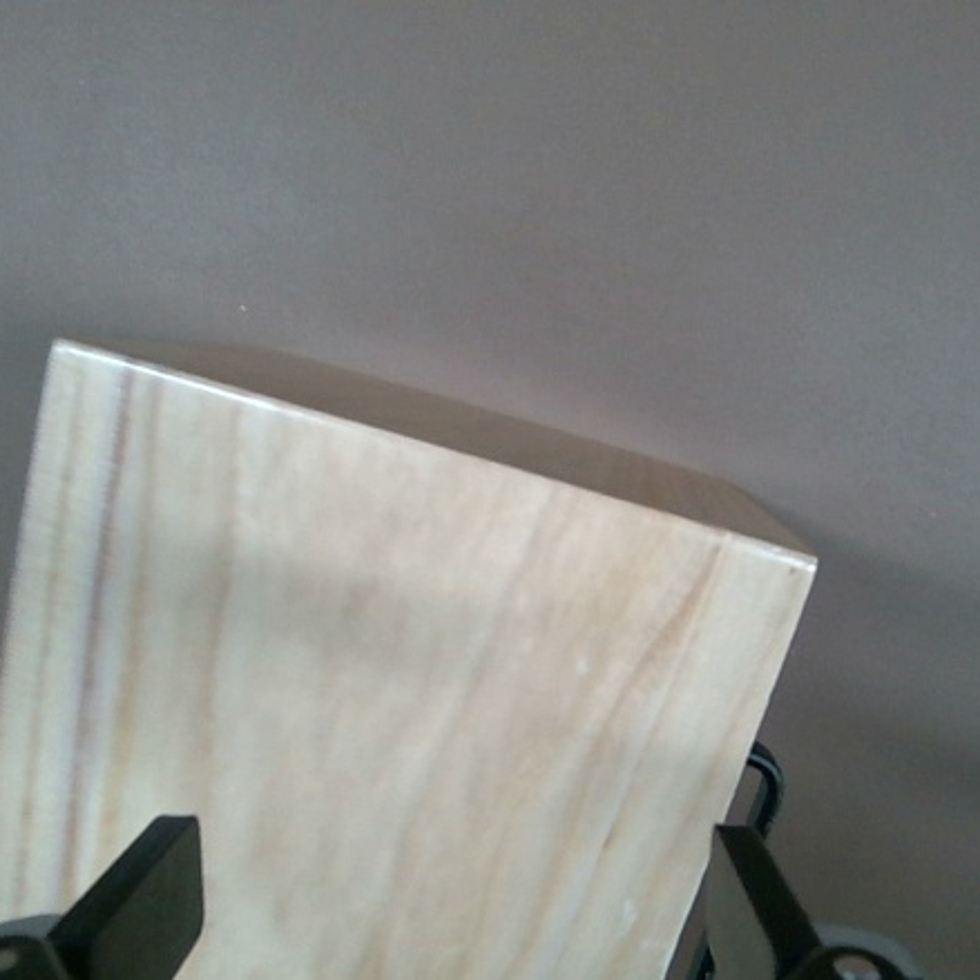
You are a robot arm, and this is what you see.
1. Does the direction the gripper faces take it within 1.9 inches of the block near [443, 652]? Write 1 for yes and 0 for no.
1
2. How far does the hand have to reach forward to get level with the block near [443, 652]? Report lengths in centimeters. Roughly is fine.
Close to 13 centimeters.
